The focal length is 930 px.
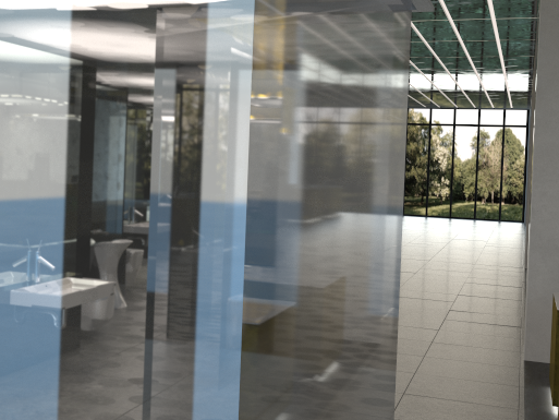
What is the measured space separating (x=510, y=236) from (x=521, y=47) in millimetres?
15677

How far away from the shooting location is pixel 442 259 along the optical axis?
28.7 metres

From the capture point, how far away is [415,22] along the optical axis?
2202cm

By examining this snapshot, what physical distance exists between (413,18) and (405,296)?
615cm

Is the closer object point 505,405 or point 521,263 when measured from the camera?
point 505,405

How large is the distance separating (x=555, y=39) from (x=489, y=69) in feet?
61.5

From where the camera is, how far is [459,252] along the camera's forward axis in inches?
1234

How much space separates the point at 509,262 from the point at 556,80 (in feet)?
51.6

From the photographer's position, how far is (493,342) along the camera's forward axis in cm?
1526

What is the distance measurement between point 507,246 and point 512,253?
320 cm

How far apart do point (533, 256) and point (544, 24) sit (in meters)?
3.20

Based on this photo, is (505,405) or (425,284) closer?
(505,405)

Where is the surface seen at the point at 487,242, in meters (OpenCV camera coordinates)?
(7.28, 1.15, 36.32)

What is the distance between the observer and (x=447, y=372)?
1272cm

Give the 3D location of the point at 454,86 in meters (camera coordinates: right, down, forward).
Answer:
(6.69, -4.92, 38.97)

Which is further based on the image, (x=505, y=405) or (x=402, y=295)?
(x=402, y=295)

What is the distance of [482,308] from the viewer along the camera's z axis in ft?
62.0

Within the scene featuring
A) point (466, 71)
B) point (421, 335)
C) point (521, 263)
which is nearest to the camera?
point (421, 335)

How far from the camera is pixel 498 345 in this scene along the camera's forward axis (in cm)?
1501

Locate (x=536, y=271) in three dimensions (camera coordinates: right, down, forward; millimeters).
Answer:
(3414, 822, 13899)

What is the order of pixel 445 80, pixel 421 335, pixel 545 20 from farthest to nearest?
pixel 445 80 > pixel 421 335 > pixel 545 20

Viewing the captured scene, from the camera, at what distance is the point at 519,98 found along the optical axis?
44601 millimetres

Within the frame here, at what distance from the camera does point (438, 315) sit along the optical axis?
17.6 meters
